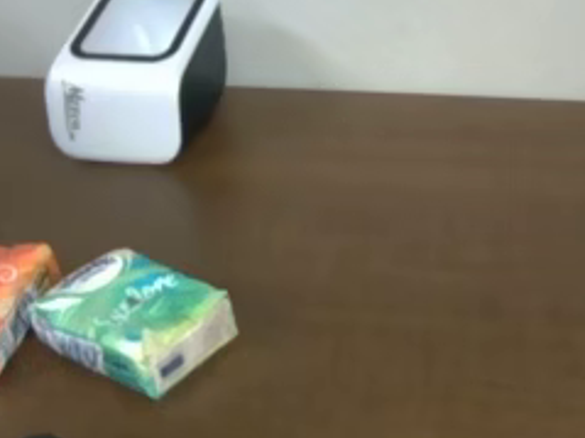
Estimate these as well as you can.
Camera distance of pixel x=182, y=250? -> approx. 46.0 centimeters
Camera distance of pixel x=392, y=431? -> approx. 32.8 centimeters
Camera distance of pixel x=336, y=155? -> approx. 54.7 centimeters
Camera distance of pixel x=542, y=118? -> approx. 57.3 centimeters
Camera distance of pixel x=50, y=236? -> approx. 48.6 centimeters
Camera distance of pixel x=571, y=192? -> approx. 47.7 centimeters
